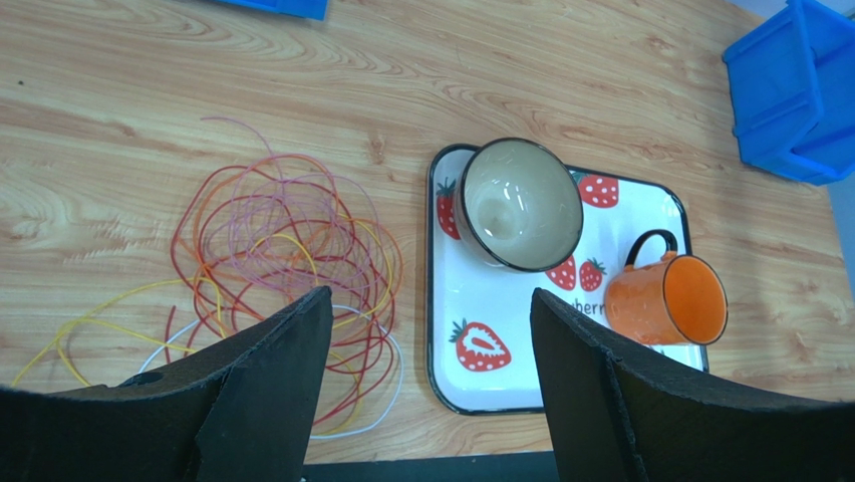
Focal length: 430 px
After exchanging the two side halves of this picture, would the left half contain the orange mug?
Yes.
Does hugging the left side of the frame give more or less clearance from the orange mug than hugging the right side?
More.
